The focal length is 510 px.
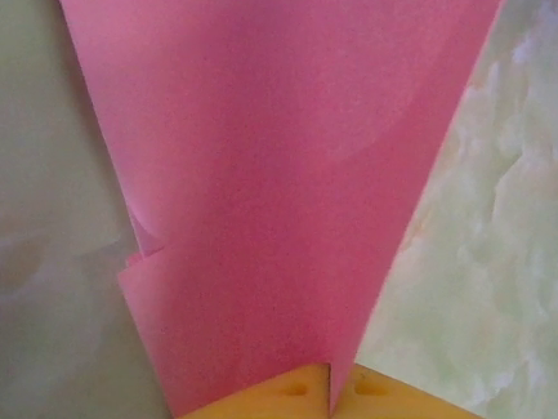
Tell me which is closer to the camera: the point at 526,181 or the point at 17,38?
the point at 17,38

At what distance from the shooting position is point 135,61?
0.08 metres

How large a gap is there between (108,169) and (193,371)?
35mm

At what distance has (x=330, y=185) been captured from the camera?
0.10 m

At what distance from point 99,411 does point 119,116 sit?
4.3 cm

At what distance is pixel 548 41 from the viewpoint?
160mm

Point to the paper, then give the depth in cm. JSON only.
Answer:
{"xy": [286, 123], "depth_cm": 9.4}

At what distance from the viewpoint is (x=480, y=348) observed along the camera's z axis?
13.2 cm

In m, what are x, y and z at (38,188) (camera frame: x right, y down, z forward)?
(-0.033, -0.003, 0.072)

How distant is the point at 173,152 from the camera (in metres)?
0.08

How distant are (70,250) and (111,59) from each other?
0.03m

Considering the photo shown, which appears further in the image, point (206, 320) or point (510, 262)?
point (510, 262)

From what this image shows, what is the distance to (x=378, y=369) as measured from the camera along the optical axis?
0.11 meters

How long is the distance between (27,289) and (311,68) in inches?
2.39

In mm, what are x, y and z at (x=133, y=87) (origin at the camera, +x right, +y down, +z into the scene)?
(-22, -19, 79)

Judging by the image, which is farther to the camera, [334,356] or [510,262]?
[510,262]

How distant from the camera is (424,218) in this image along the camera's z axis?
0.393 feet

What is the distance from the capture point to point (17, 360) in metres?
0.07
